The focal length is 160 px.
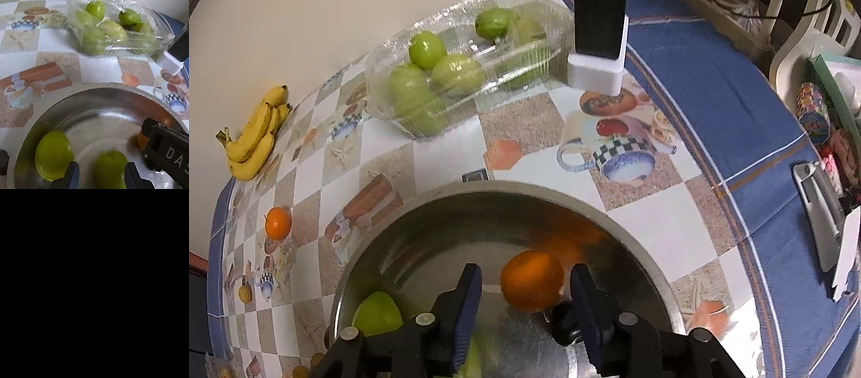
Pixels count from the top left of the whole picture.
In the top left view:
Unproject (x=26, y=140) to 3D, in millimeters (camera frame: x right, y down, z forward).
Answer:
(-66, 41, 137)

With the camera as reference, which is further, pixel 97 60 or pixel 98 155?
pixel 97 60

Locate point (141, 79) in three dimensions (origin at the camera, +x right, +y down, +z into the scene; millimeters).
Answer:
(79, -27, 261)

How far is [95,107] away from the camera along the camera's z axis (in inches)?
7.48

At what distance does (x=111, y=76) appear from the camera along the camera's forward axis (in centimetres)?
24.5

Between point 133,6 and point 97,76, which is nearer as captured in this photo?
point 97,76

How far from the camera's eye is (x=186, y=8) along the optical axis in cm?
44.0

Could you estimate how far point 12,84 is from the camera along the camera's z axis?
19.7 centimetres

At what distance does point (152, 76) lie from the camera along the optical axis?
0.894ft

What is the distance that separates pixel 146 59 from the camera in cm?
29.5

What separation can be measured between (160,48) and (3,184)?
1.064 feet

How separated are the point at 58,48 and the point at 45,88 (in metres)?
0.081

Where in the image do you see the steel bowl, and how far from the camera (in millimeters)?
(97, 102), 190 millimeters

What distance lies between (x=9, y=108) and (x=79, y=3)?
22.2 centimetres

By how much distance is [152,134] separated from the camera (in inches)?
3.41

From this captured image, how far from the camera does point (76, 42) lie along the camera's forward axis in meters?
0.268

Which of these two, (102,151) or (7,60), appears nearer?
(102,151)

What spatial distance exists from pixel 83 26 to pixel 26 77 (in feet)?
0.380
